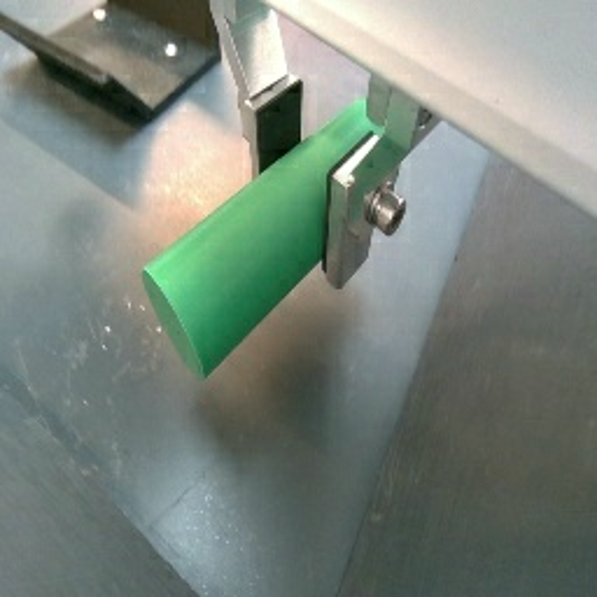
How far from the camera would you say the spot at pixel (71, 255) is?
7.6 inches from the camera.

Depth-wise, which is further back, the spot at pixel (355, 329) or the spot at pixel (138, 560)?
the spot at pixel (355, 329)

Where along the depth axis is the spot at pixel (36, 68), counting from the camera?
It's 10.8 inches away.

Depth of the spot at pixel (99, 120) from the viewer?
The spot at pixel (99, 120) sits about 9.8 inches away.

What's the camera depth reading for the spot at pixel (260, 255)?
I'd estimate 4.8 inches.

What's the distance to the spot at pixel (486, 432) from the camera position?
I'd estimate 4.6 inches.

